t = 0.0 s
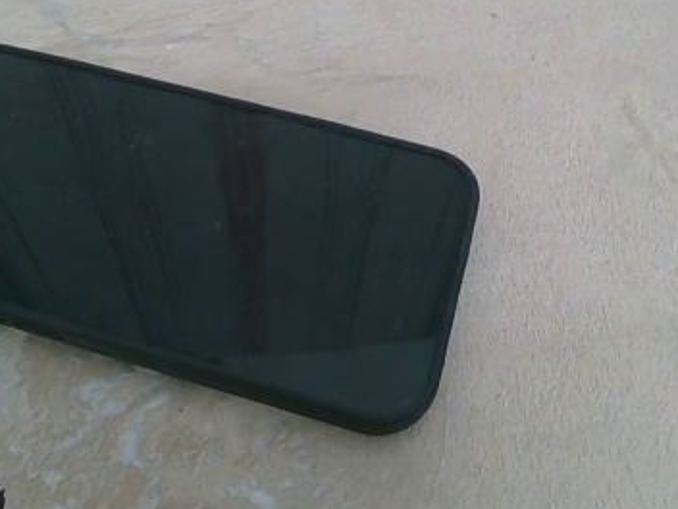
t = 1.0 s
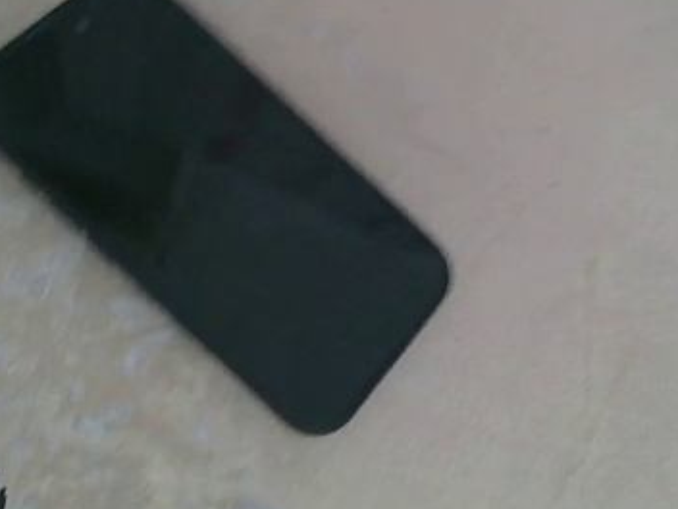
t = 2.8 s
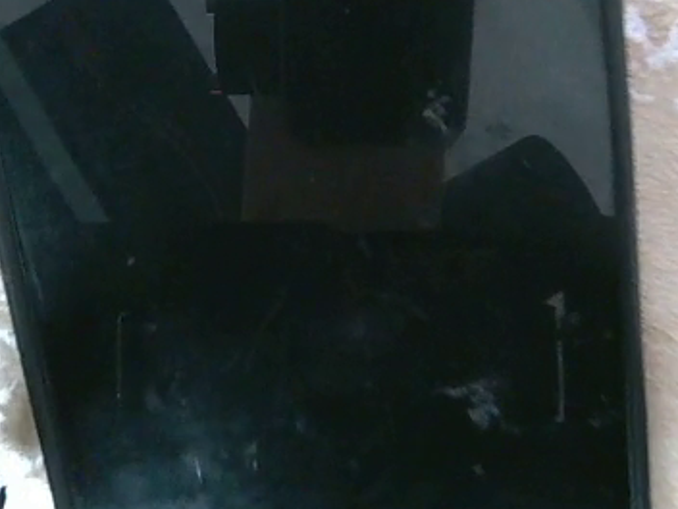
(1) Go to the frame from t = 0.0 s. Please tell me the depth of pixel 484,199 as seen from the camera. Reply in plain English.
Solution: Pixel 484,199 sits 195 mm from the camera.
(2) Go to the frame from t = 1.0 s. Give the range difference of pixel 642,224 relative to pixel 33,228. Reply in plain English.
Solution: Pixel 642,224 is more remote from the camera than pixel 33,228 by 60 mm.
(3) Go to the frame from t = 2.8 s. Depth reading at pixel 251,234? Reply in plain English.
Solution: Seen from the camera, pixel 251,234 lies at a depth of 95 mm.
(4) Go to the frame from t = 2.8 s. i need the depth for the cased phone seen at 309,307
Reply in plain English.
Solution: The z-distance from the camera to the cased phone seen at 309,307 is 97 mm.
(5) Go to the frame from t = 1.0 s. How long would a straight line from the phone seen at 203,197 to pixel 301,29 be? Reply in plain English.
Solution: A string stretched from the phone seen at 203,197 to pixel 301,29 would measure 75 mm.
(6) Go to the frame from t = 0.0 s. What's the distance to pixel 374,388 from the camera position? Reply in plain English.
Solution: Along the camera's viewing axis, pixel 374,388 is 159 mm out.
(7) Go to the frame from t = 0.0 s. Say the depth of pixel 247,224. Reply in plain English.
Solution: Measured from the camera, pixel 247,224 is 180 mm away.
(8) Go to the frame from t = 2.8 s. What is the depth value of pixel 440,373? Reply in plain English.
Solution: The z-distance from the camera to pixel 440,373 is 99 mm.
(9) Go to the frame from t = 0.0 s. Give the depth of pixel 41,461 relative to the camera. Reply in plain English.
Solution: Pixel 41,461 sits 157 mm from the camera.
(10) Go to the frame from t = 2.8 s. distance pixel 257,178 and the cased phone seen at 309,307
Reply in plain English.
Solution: Pixel 257,178 and the cased phone seen at 309,307 sit about 18 mm from each other.
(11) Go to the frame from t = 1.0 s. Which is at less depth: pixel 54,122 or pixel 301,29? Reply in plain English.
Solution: Comparing pixel 54,122 and pixel 301,29, the smaller distance from the camera belongs to pixel 54,122.
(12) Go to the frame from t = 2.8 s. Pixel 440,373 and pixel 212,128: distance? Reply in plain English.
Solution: As the crow flies, pixel 440,373 to pixel 212,128 is 43 mm.
